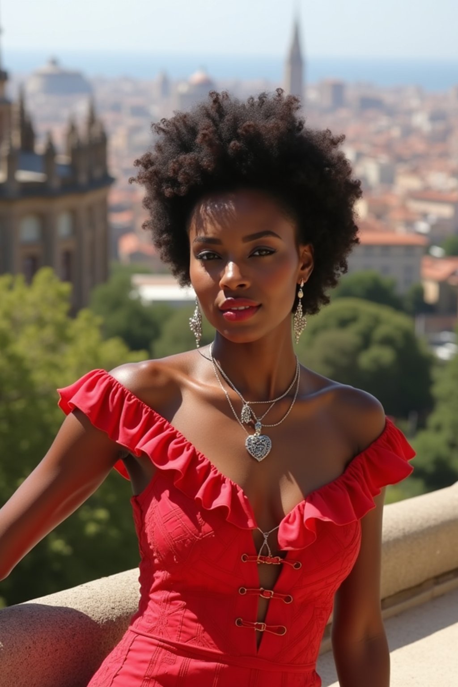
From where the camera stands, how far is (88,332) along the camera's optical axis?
24812mm

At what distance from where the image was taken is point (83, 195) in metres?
47.6

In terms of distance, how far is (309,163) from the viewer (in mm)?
2859

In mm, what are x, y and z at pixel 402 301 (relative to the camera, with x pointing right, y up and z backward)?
(9619, 2346, -72312)

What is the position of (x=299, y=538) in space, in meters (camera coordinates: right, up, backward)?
(0.15, -0.40, -2.70)

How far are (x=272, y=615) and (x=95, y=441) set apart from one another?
0.52m

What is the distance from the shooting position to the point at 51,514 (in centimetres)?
276

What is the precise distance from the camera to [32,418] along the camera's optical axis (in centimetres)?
1923

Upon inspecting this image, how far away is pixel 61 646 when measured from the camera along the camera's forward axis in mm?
3088

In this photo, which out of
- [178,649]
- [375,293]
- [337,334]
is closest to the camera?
[178,649]

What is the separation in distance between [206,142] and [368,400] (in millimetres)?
703

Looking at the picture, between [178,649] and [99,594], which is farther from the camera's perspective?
[99,594]

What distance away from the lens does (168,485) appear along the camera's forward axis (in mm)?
2723

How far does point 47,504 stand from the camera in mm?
2750

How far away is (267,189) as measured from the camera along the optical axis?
9.25ft

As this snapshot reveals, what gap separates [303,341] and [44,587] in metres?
29.8

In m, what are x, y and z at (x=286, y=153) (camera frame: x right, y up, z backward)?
(0.13, 0.41, -2.83)

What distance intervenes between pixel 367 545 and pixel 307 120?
981mm

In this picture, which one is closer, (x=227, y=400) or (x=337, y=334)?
(x=227, y=400)

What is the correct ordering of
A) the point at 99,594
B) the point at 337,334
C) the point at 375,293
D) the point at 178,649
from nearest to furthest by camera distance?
1. the point at 178,649
2. the point at 99,594
3. the point at 337,334
4. the point at 375,293

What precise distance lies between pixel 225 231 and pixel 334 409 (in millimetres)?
501

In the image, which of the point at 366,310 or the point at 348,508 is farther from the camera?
the point at 366,310

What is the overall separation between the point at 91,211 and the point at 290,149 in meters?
47.3
